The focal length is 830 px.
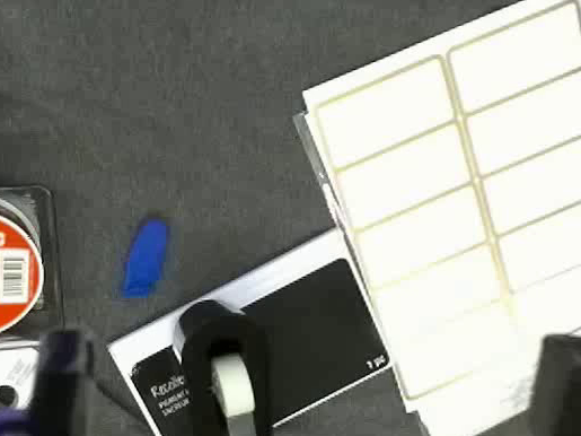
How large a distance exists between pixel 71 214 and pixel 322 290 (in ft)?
0.665

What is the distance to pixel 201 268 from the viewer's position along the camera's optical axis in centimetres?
62.2

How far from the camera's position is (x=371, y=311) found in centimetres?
67.2

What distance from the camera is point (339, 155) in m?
0.635

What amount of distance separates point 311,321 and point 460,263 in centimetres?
12.9

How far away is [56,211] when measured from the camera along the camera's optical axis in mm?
579

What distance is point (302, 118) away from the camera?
620 mm

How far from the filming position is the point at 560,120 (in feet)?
2.246

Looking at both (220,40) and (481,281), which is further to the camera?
(481,281)

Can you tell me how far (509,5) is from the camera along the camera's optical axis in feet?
2.135

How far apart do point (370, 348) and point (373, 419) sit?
65 mm

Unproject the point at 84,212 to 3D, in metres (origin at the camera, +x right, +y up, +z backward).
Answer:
(-0.149, 0.004, -0.585)

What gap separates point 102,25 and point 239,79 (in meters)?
0.104

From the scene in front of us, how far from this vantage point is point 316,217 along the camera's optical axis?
25.23 inches

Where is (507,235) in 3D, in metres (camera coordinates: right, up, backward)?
(0.170, -0.015, -0.694)

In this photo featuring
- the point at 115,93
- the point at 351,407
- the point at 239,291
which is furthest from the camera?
the point at 351,407

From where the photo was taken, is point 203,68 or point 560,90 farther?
point 560,90

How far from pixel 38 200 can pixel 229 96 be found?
0.155 meters

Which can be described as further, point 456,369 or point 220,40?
point 456,369

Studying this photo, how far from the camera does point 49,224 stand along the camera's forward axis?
0.575 meters

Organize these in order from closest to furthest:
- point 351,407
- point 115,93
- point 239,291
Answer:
point 115,93
point 239,291
point 351,407

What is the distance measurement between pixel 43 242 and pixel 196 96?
151mm

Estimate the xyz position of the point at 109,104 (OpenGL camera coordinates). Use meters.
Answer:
(-0.127, 0.080, -0.574)
